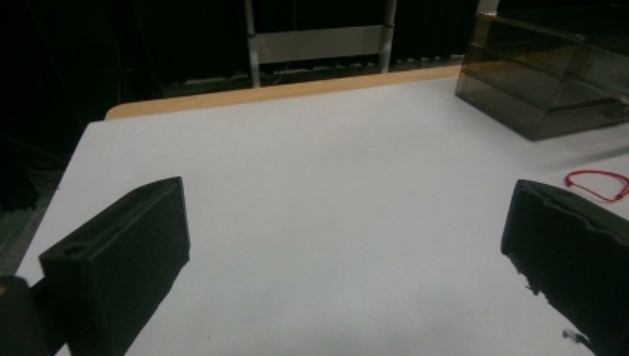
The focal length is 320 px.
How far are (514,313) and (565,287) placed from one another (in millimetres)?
152

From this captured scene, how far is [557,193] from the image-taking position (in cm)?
7.1

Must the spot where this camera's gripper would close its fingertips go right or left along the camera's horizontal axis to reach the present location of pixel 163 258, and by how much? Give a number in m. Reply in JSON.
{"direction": "left", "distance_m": 0.045}

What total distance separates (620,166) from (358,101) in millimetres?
277

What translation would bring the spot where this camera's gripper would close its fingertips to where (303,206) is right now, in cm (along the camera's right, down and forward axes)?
(-1.9, 1.5, 14.6)

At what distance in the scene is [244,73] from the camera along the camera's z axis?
7.020ft

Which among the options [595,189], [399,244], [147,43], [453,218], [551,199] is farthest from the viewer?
[147,43]

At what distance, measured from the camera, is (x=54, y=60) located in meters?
1.05

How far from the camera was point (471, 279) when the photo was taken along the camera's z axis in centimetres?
20.5

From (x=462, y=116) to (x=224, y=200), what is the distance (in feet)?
0.97

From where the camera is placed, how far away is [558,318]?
185 millimetres

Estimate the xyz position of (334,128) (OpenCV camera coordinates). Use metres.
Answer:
(0.022, -0.057, 0.363)

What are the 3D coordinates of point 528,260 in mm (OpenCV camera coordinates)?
(48, 18, 72)

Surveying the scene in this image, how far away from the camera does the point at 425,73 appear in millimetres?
561

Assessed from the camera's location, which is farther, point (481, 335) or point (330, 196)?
point (330, 196)

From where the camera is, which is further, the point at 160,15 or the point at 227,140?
the point at 160,15

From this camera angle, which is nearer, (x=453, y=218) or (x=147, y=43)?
(x=453, y=218)

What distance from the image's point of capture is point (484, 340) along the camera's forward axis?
174mm

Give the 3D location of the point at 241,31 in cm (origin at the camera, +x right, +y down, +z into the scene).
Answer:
(-45.6, -91.2, 199.1)

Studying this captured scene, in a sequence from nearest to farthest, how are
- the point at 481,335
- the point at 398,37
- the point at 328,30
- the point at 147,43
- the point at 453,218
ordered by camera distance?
the point at 481,335 < the point at 453,218 < the point at 147,43 < the point at 328,30 < the point at 398,37

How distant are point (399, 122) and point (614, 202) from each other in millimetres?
204

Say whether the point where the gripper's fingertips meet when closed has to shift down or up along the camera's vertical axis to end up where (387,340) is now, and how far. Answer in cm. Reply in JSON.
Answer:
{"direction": "down", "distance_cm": 8.0}

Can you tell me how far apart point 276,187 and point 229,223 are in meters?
0.05

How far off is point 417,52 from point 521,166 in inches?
94.59

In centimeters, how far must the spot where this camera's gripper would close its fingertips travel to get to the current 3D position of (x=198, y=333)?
12.4

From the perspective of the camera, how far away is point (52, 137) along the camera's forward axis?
121.4 centimetres

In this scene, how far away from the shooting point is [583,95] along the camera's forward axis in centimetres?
32.4
